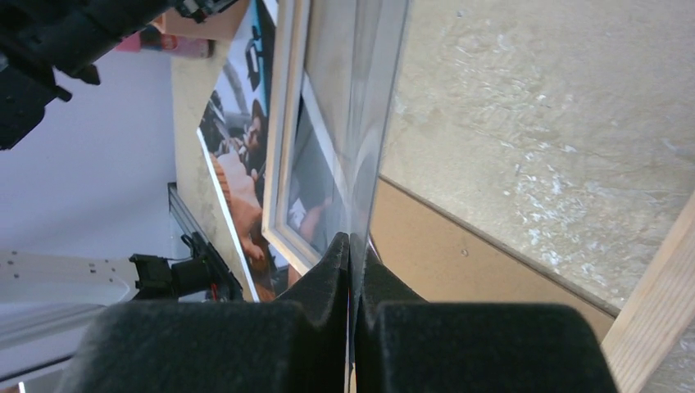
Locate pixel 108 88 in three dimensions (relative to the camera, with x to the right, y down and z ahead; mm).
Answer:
(-478, -222, 685)

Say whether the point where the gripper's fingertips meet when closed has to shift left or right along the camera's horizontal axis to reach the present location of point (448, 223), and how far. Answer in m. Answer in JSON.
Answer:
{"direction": "right", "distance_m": 0.064}

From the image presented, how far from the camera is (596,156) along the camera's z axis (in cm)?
16.7

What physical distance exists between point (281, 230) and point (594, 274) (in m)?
0.299

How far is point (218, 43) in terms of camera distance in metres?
0.497

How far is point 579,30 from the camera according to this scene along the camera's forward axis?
16.4cm

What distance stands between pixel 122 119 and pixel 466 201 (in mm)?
758

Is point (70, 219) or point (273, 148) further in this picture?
point (70, 219)

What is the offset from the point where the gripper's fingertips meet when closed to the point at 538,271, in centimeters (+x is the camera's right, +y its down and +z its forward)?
(10.4, 2.3, 4.7)

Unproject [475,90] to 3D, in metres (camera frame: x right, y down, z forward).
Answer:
(0.072, -0.066, 0.209)

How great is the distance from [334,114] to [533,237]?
0.192 meters

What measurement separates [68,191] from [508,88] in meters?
0.860

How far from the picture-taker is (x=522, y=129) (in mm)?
191

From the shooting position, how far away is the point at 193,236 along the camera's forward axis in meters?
0.721

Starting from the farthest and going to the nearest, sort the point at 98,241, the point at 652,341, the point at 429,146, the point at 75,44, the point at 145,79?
the point at 98,241 > the point at 145,79 > the point at 75,44 > the point at 429,146 > the point at 652,341

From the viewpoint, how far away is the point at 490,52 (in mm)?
198

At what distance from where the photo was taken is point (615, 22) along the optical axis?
153 millimetres

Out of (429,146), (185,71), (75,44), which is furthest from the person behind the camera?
(185,71)

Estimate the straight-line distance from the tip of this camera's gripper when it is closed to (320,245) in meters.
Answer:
0.213

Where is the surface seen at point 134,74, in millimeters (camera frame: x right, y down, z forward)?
(-436, -255, 698)

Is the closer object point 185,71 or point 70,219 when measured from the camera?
point 185,71

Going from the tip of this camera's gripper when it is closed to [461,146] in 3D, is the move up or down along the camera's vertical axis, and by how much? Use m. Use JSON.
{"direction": "up", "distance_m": 0.051}

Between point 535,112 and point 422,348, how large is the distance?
0.187 metres

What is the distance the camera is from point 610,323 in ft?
0.563

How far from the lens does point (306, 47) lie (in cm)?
33.3

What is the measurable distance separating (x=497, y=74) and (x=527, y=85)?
0.018 m

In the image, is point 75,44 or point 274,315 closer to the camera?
point 274,315
